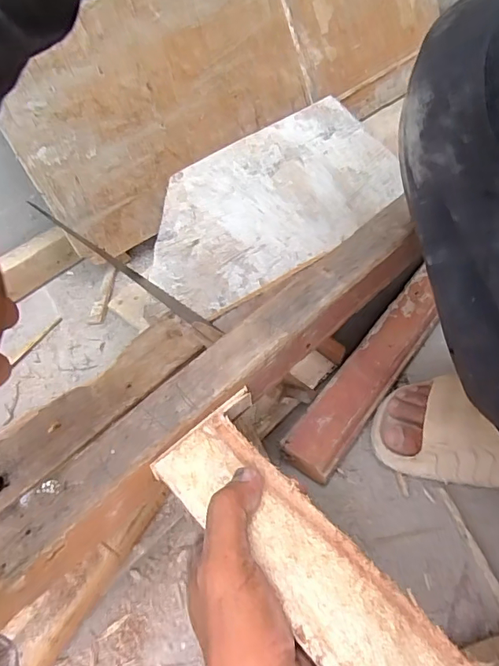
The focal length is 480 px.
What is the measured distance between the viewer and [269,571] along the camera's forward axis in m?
0.269

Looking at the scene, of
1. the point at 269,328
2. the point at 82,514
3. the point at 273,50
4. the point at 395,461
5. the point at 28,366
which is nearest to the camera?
the point at 82,514

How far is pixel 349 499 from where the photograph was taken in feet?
1.758

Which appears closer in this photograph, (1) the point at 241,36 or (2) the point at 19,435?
(2) the point at 19,435

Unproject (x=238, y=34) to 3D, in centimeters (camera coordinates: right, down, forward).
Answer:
(-1.7, -46.5, 74.4)

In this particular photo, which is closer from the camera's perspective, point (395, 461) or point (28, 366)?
point (395, 461)

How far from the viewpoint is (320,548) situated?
27.3 centimetres

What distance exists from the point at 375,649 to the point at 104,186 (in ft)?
2.144

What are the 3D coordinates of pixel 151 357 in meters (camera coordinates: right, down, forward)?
(-0.111, 0.028, 0.539)

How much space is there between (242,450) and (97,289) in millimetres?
522

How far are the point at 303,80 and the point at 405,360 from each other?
0.530m

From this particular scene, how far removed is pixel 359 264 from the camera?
0.406 metres

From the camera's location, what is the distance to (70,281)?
0.778m

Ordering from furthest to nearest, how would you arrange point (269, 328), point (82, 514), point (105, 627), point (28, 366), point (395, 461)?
point (28, 366), point (395, 461), point (105, 627), point (269, 328), point (82, 514)

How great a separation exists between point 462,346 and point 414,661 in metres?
0.241

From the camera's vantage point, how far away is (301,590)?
26.1cm

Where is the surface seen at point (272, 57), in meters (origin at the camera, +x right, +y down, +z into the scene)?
(0.038, -0.454, 0.789)

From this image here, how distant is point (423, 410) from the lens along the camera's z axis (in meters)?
0.556

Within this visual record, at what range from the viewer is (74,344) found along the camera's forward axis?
0.696m

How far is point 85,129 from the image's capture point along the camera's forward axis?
0.665m

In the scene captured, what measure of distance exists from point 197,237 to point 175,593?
0.465m

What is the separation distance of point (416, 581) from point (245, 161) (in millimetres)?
619
